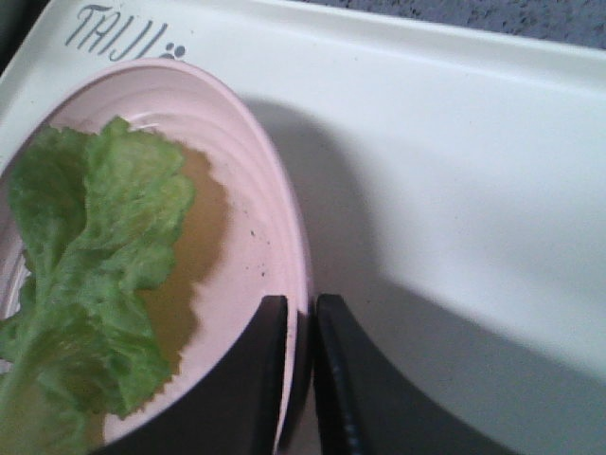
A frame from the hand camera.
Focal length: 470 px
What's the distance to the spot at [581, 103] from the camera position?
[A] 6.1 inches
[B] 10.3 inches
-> [A] 6.1 inches
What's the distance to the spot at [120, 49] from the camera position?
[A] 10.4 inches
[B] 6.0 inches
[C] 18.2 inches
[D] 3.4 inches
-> [A] 10.4 inches
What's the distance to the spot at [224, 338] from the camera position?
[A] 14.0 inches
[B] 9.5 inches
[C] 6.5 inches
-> [C] 6.5 inches
